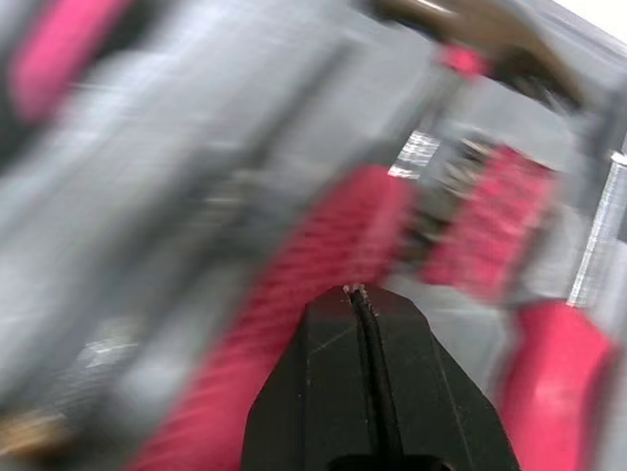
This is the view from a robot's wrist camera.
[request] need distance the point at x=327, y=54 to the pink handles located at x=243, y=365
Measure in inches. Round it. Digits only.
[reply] 3
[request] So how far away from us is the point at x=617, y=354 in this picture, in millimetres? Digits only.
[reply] 115
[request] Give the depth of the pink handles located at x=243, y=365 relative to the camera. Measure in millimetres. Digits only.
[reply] 92
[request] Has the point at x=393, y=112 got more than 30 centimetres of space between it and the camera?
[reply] no
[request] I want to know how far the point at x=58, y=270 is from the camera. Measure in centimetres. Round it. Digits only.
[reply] 10
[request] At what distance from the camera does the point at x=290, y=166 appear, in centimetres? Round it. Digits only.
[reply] 12
